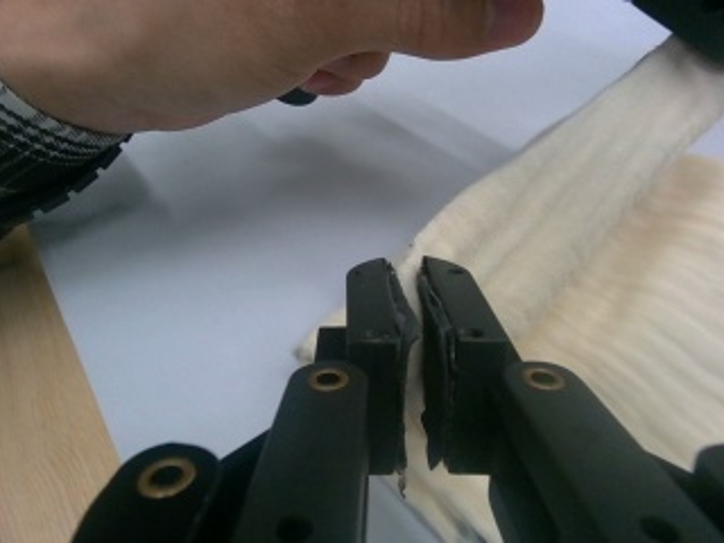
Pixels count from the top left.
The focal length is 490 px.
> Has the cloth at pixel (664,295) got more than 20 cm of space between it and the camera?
no
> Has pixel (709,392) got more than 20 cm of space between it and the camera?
no
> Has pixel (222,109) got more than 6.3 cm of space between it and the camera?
yes
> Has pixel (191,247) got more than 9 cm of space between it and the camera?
yes
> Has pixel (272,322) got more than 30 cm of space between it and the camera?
no
